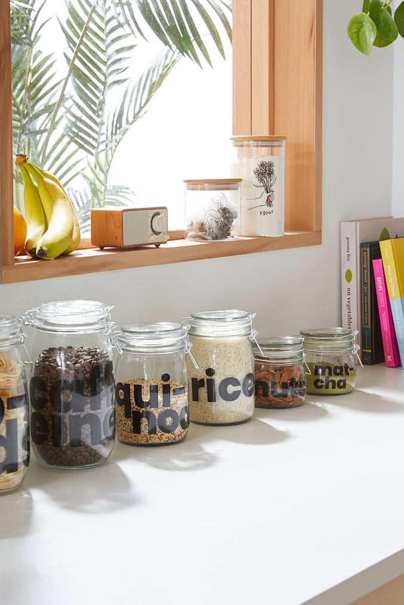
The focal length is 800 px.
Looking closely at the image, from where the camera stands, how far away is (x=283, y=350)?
1371mm

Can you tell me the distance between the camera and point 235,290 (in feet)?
5.13

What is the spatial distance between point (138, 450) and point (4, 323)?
0.96 ft

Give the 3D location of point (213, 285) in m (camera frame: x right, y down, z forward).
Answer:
(0.02, -0.03, 1.52)

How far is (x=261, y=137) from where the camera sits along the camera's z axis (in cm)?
158

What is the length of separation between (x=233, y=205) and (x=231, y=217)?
0.02 meters

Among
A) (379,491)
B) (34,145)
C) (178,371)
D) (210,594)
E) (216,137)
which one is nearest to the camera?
(210,594)

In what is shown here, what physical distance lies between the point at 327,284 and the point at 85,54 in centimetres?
71

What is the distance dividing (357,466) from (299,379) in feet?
1.02

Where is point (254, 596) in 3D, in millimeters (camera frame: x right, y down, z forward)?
(48, 271, 745)

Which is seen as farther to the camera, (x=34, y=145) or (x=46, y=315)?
(x=34, y=145)

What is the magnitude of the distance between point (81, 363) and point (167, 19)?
2.81ft

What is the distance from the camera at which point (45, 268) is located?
48.6 inches

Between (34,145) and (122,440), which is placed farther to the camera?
(34,145)

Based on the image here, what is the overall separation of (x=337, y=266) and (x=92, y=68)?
2.25ft

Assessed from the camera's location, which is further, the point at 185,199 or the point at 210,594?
the point at 185,199

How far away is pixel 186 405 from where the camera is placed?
3.87 feet

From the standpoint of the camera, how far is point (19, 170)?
1.40m

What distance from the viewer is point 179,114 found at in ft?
5.45

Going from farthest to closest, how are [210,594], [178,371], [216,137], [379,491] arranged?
[216,137] → [178,371] → [379,491] → [210,594]

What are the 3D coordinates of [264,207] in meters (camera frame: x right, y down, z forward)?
(0.13, -0.19, 1.61)

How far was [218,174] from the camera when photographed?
1.77 metres

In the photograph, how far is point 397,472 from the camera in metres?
1.07
